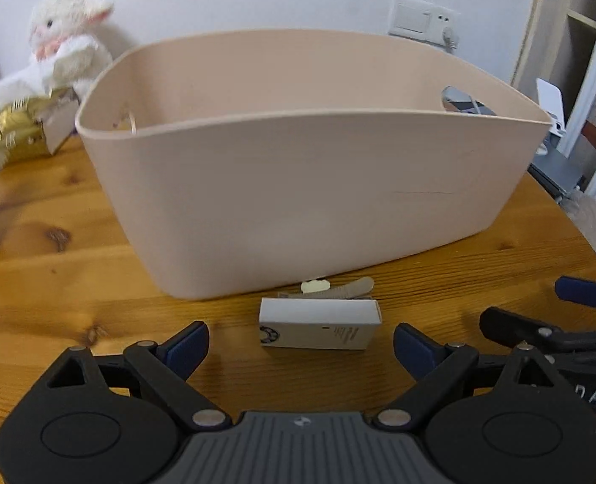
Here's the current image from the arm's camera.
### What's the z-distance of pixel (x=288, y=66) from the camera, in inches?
10.5 in

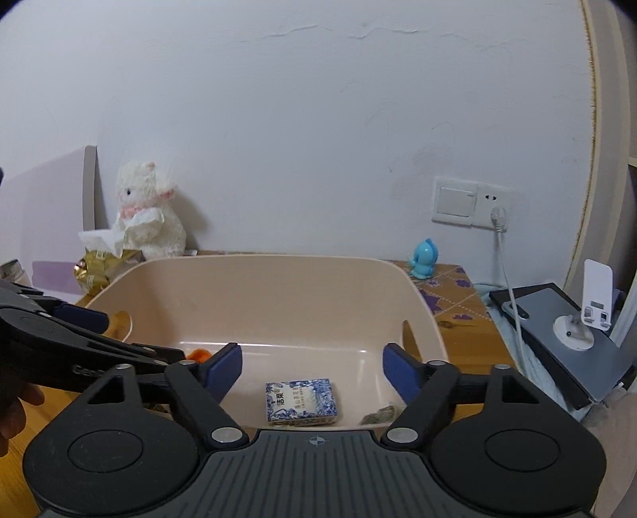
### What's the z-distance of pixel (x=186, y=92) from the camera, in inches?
18.5 in

